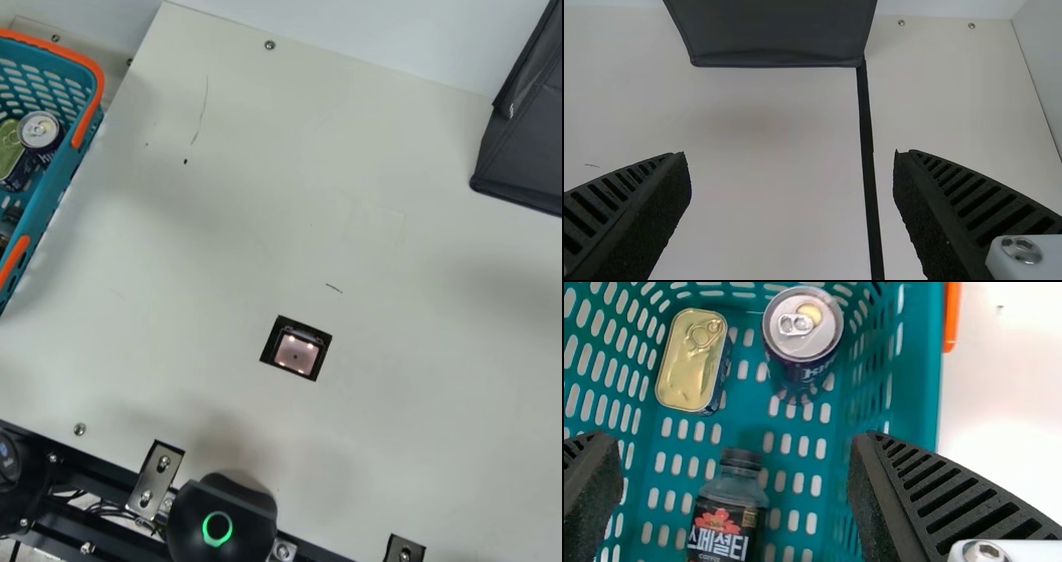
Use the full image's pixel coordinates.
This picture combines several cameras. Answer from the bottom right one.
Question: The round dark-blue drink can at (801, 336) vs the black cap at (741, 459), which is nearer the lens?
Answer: The round dark-blue drink can is closer to the camera.

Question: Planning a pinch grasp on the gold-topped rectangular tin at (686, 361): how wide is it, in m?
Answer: Something like 0.058 metres.

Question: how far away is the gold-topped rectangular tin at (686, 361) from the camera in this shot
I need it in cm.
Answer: Maybe 38.0 centimetres.

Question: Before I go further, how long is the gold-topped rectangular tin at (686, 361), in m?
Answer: close to 0.102 metres

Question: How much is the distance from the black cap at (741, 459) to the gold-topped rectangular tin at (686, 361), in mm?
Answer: Around 111 millimetres.

